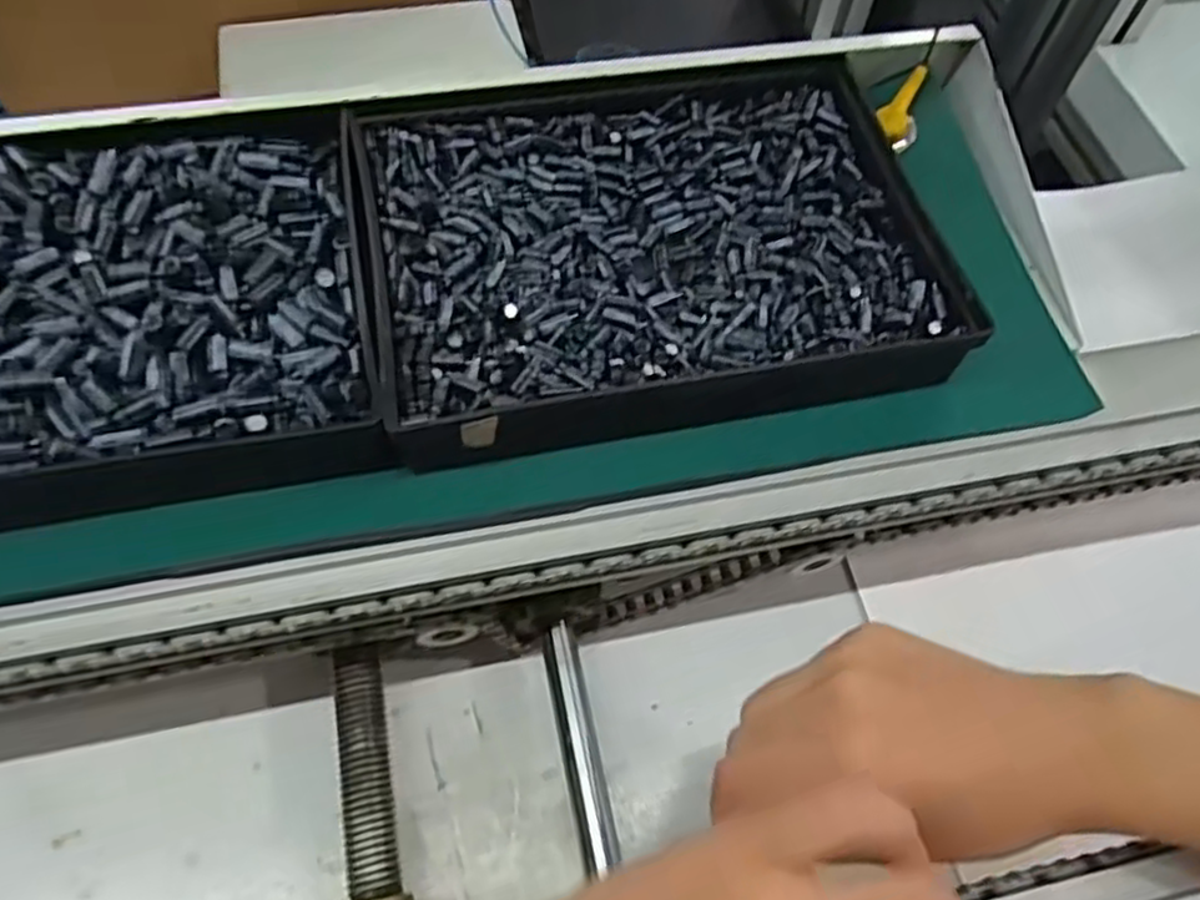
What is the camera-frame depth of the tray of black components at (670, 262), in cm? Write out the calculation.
Edge pixels: (379, 389), (974, 290)
Real span across the view ≈ 24.8 cm
Apparent span = √((974 - 379)² + (389 - 290)²) = 603 px
Focal length ≈ 860 px
Depth = focal length × real span / apparent span = 860 × 24.8 / 603 = 35.4 cm
